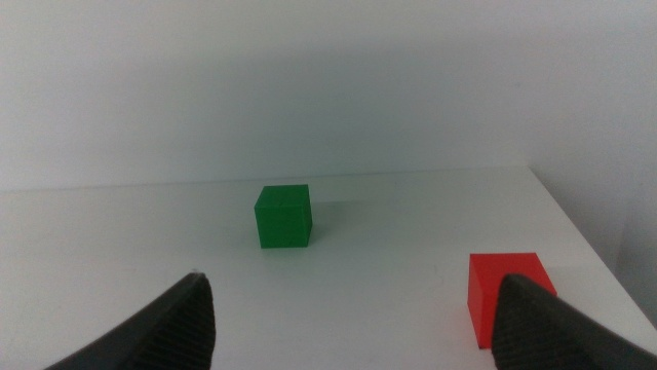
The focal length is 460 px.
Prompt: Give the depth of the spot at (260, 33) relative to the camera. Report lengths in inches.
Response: 22.5

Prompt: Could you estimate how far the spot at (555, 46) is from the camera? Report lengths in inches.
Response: 21.9

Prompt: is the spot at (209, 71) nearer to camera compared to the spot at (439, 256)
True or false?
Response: False.

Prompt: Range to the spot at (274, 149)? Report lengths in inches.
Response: 25.2

